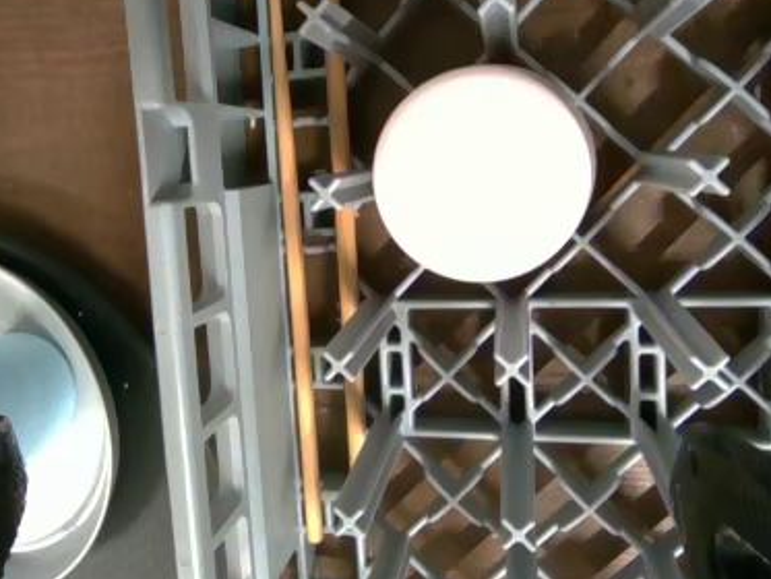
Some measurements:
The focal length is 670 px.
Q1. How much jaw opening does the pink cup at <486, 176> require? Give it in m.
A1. 0.06 metres

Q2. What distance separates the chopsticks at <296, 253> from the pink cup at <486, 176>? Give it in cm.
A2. 12 centimetres

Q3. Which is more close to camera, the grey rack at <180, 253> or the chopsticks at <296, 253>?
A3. the grey rack

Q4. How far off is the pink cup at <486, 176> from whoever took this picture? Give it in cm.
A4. 18 centimetres

